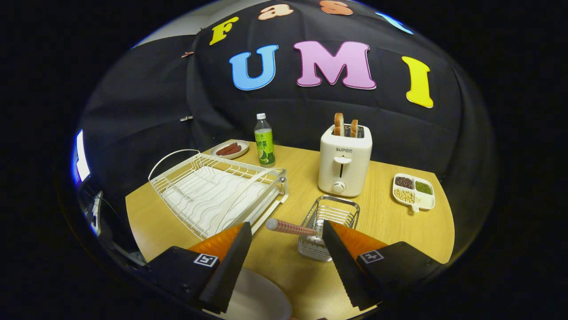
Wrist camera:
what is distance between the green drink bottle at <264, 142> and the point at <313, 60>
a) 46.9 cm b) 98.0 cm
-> a) 46.9 cm
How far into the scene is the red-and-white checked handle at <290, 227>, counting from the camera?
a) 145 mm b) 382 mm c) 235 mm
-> a) 145 mm
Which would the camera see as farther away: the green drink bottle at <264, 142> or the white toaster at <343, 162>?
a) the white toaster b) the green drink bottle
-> b) the green drink bottle
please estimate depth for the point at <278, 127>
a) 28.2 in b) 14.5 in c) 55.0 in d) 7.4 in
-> a) 28.2 in
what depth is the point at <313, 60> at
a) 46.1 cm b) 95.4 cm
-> a) 46.1 cm
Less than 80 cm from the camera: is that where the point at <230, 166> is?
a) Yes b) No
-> a) Yes
